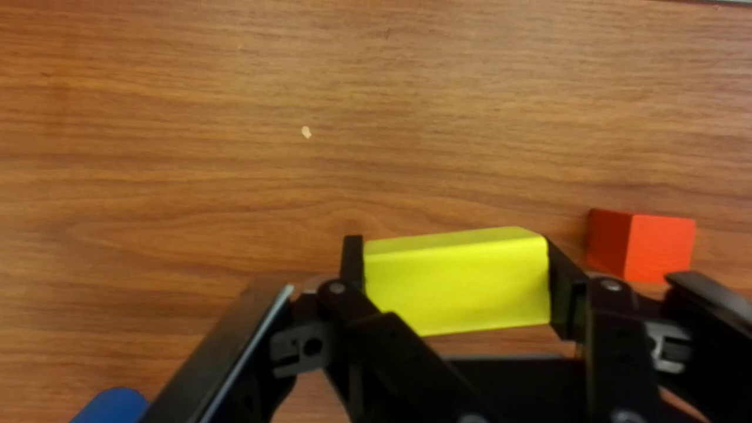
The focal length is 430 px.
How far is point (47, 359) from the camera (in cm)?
21.8
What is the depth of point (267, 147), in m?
0.213
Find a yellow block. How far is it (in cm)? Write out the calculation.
Pixel: (459, 285)
Endpoints: (453, 232), (463, 332)
Span in the image = sqrt((463 - 453)^2 + (332 - 232)^2) = 100 px
Physical span: about 3.5 cm
Depth = focal length * physical span / span in the image = 430 * 3.5 / 100 = 15.1 cm
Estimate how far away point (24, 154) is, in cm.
20.6
